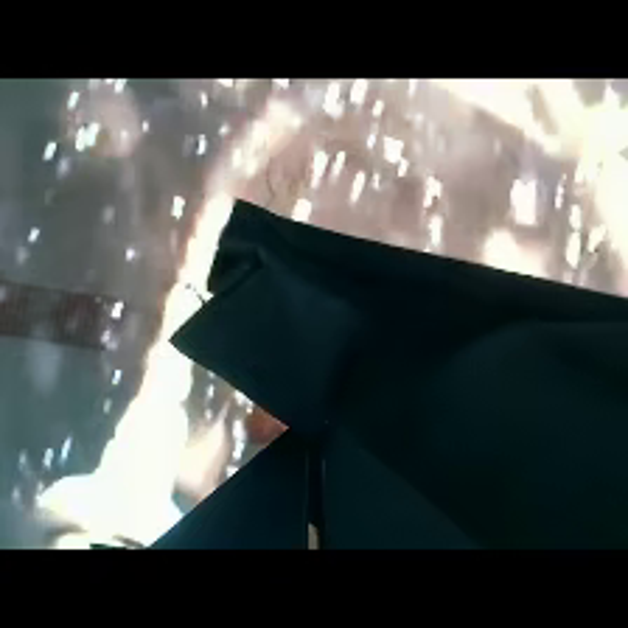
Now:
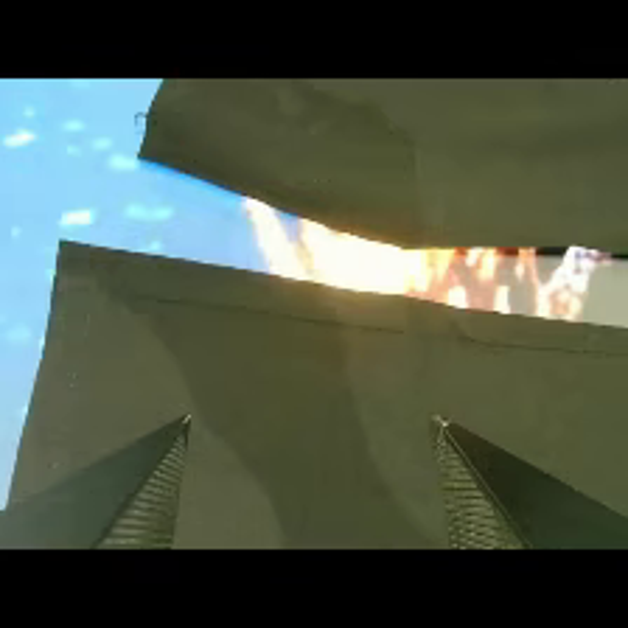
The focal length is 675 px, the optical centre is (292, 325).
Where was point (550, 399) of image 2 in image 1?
out of view
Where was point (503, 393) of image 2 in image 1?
out of view
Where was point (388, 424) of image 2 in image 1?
out of view
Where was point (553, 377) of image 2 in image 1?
out of view
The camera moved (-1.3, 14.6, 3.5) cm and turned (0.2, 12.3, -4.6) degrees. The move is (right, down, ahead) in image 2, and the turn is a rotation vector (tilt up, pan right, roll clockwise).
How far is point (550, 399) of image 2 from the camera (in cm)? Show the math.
Same point in image 1: out of view, so can't triangulate
Estimated depth ≈ 30.9 cm
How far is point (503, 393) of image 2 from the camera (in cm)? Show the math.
Same point in image 1: out of view, so can't triangulate
Estimated depth ≈ 30.6 cm
